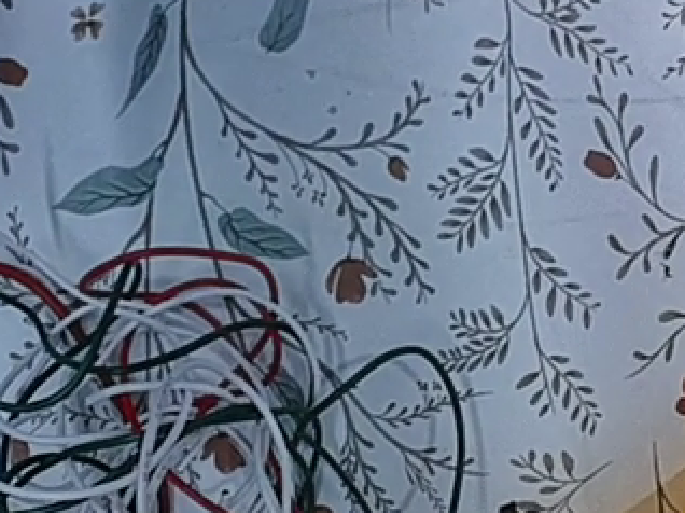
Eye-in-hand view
Prompt: Compute the norm of the vector from the surface at [242, 276] to the surface at [9, 255]. In inches, please. Leave out the unit.
Response: 2.5

Prompt: Compute the norm of the vector from the surface at [149, 59] to the surface at [119, 462]. In inches, please. Leave out the unit.
Response: 4.2

Prompt: Compute the norm of the vector from the surface at [128, 175] to the surface at [261, 311]. In inches, please. Leave out the unit.
Response: 2.0

Prompt: Give the depth of the surface at [242, 276] relative to the camera. In inches, please. Leave out the unit.
Response: 7.5

Prompt: Please tell me the depth of the surface at [119, 462] as seen from the camera. In inches, please. Leave out the unit.
Response: 7.3

